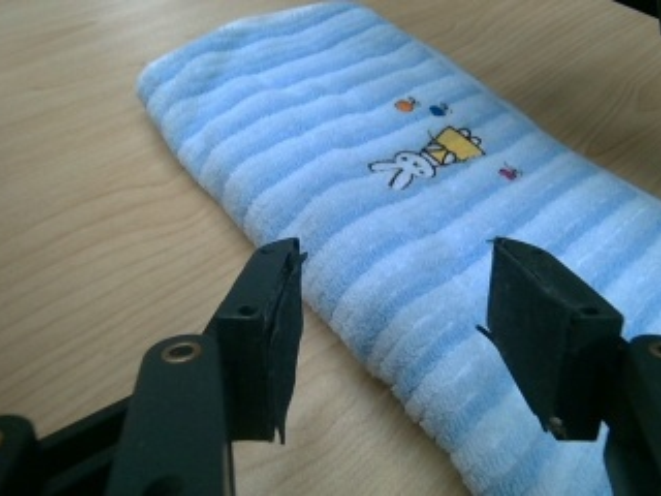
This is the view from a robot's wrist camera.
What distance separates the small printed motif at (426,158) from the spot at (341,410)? 11.2 centimetres
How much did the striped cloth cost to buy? The photo doesn't show what the cloth cost, so I can't tell.
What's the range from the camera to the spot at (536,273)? 8.2 centimetres
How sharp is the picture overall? Slightly soft and grainy
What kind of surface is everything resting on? It is resting on a light brown surface with a wood-grain look.
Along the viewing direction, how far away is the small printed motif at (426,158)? 19.5 centimetres
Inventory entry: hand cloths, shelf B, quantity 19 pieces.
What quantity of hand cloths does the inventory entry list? The entry lists 19 pieces.
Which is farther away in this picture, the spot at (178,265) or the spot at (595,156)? the spot at (595,156)
